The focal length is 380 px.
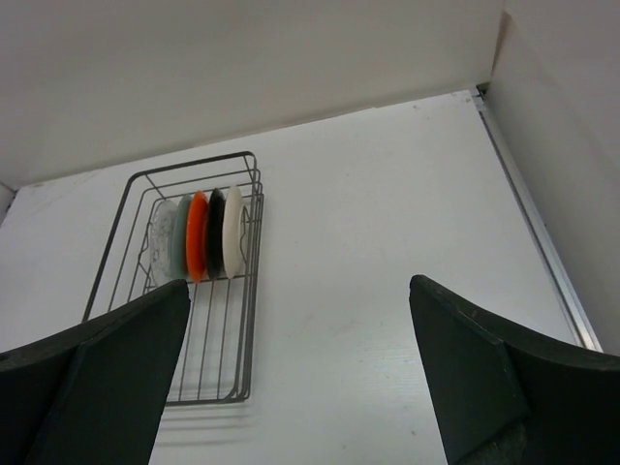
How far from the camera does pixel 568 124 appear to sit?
53.0 centimetres

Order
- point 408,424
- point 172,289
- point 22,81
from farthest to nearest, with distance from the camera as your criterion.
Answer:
1. point 22,81
2. point 408,424
3. point 172,289

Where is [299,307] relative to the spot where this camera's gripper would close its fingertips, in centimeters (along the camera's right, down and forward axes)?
(-1.4, 9.4, 45.3)

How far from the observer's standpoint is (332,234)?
0.662 meters

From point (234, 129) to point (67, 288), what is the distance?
1.546ft

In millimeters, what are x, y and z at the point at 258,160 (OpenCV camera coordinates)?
(-113, -157, 805)

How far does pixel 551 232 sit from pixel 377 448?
1.349 ft

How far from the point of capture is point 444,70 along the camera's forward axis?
2.489 feet

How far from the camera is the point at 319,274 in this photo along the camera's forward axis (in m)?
0.627

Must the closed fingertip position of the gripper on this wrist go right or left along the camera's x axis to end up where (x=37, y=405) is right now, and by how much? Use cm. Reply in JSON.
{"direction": "left", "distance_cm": 4.4}

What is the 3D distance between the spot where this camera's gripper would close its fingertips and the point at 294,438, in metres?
0.434

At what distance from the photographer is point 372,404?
0.504 m

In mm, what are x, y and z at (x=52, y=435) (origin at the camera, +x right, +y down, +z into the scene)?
(-49, 38, 71)

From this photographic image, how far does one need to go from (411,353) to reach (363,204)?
0.269 m

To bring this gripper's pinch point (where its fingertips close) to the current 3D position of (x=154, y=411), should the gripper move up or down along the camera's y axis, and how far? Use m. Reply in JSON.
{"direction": "down", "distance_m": 0.034}

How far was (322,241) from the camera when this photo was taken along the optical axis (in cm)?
66.0

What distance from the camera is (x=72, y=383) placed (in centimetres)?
7.7

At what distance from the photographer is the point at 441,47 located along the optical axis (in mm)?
719

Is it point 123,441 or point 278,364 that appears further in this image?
point 278,364

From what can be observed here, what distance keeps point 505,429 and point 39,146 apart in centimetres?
106.2

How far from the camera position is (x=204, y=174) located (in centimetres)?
81.9

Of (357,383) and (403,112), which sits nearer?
(357,383)

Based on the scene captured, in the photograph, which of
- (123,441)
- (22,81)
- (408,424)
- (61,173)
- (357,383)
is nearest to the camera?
(123,441)

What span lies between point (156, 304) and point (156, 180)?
79.9cm

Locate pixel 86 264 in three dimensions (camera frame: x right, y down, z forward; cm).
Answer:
(-45.0, 5.9, 75.9)

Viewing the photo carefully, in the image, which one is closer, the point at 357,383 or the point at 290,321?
the point at 357,383

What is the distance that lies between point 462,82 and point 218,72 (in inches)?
19.45
